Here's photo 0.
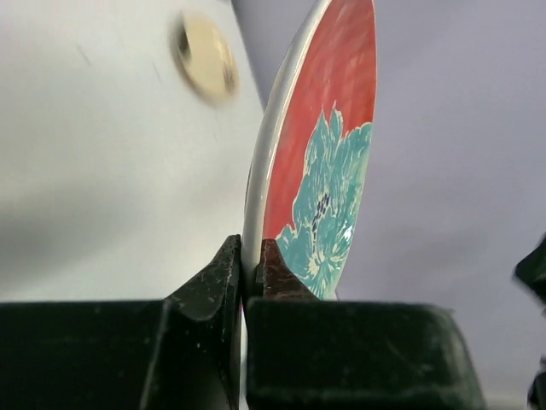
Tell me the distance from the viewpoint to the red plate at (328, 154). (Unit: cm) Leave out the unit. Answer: 23.4
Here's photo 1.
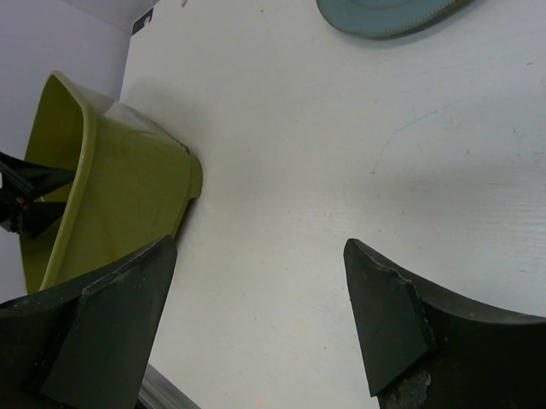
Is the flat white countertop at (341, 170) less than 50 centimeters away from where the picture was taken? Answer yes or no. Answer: yes
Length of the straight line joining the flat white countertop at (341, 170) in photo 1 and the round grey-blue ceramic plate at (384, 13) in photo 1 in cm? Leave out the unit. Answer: 14.6
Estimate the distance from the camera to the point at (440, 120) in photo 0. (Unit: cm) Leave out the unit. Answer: 63.3
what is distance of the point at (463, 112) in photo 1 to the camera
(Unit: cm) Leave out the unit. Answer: 25.2
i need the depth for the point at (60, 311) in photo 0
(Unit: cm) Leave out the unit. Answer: 3.4
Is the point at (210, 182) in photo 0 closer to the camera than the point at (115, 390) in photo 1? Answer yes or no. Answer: no
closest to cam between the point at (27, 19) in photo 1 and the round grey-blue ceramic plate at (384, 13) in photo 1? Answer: round grey-blue ceramic plate at (384, 13) in photo 1
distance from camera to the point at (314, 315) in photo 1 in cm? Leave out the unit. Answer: 32.1
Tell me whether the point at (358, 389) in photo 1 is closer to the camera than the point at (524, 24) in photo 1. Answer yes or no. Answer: no
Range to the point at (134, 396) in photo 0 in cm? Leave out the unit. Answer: 3.4
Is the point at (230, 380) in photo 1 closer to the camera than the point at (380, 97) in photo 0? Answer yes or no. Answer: yes
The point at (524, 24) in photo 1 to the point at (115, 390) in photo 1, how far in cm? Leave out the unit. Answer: 31.8
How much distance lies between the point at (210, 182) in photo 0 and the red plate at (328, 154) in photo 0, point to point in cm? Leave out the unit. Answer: 35.2
